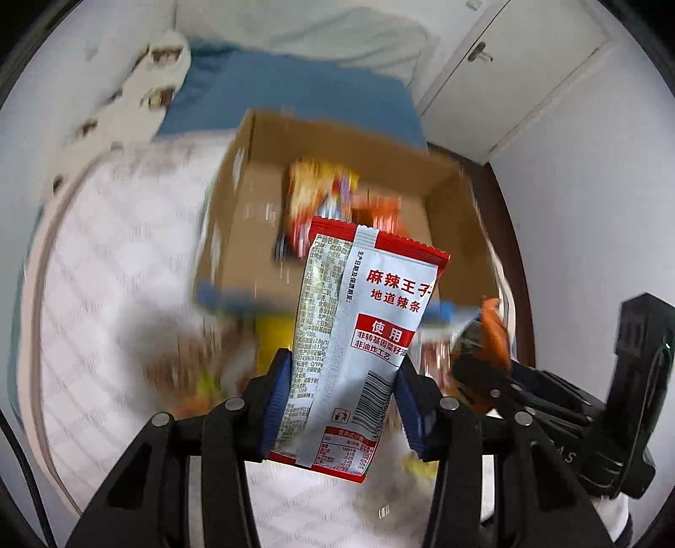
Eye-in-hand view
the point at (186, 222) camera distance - 28.1 centimetres.
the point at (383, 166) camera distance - 37.5 centimetres.
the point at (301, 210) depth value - 32.3 centimetres.
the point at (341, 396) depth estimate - 10.5 centimetres.
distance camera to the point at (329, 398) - 10.6 centimetres.
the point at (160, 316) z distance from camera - 24.1 centimetres.
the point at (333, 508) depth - 25.7 centimetres.
